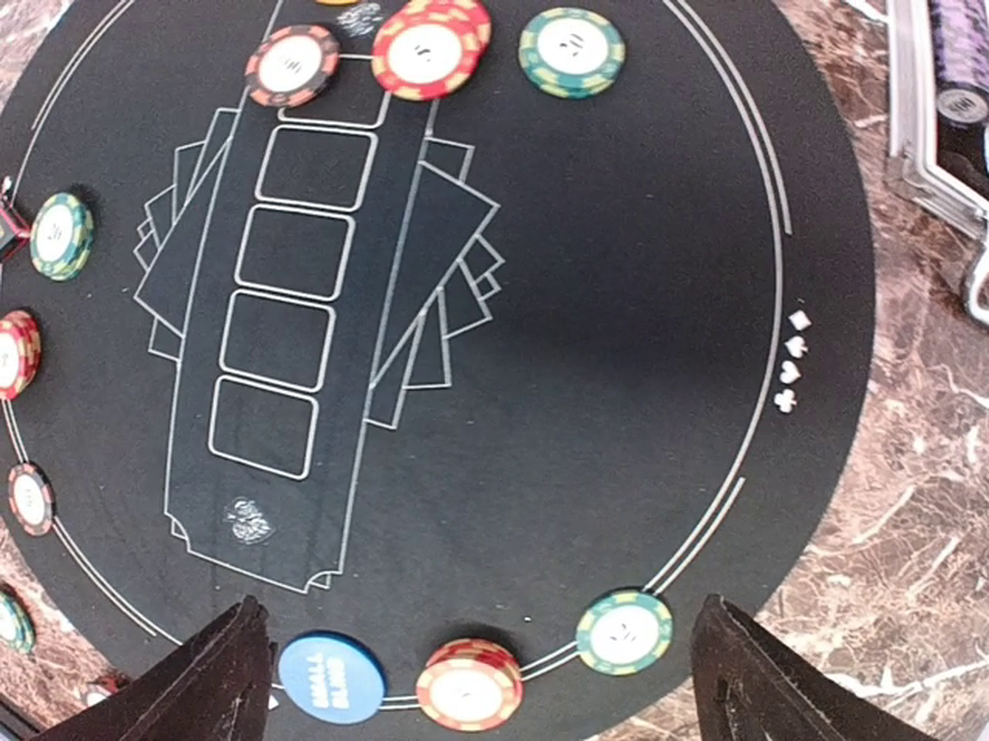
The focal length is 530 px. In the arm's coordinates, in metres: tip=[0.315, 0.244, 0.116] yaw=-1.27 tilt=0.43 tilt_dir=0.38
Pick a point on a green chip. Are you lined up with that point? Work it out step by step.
Green chip: pixel (626, 630)
Spot straight below the gripper: (492, 504)
Gap right in the picture ≈ 0.055 m
Gap up in the picture ≈ -0.056 m
Picture right, in the arm's axes = (cos(yaw), sin(yaw)) = (cos(-1.27), sin(-1.27)) = (0.296, -0.955)
Picture up, in the arm's axes = (-sin(yaw), cos(yaw)) = (0.955, 0.296)
Move = gap right × picture right + gap up × picture up = 0.055 × (0.296, -0.955) + (-0.056) × (0.955, 0.296) = (-0.037, -0.069) m
New position = tip + move = (0.315, 0.244) + (-0.037, -0.069) = (0.278, 0.175) m
Distance to move = √((-0.037)² + (-0.069)²) = 0.078 m
Lined up (within 0.02 m)? 0.078 ≥ 0.02, so no
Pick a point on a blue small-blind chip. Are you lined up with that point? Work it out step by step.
Blue small-blind chip: pixel (333, 680)
Spot straight below the gripper: (492, 504)
Gap right in the picture ≈ -0.068 m
Gap up in the picture ≈ -0.086 m
Picture right, in the arm's axes = (cos(yaw), sin(yaw)) = (cos(-1.27), sin(-1.27)) = (0.296, -0.955)
Picture up, in the arm's axes = (-sin(yaw), cos(yaw)) = (0.955, 0.296)
Move = gap right × picture right + gap up × picture up = -0.068 × (0.296, -0.955) + (-0.086) × (0.955, 0.296) = (-0.102, 0.039) m
New position = tip + move = (0.315, 0.244) + (-0.102, 0.039) = (0.213, 0.283) m
Distance to move = √((-0.102)² + 0.039²) = 0.109 m
Lined up (within 0.02 m)? 0.109 ≥ 0.02, so no
